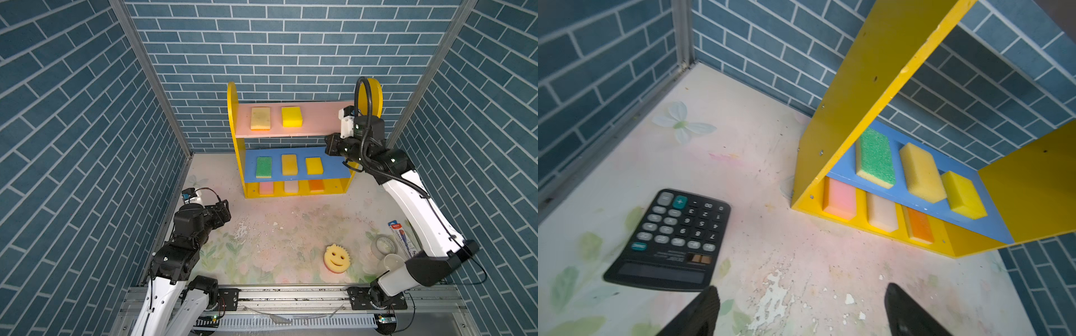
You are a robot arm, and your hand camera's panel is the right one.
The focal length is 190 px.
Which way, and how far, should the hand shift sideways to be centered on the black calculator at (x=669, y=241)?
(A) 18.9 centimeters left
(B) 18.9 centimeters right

A

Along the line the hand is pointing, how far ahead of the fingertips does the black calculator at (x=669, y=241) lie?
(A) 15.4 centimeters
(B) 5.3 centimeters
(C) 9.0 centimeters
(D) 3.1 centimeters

A

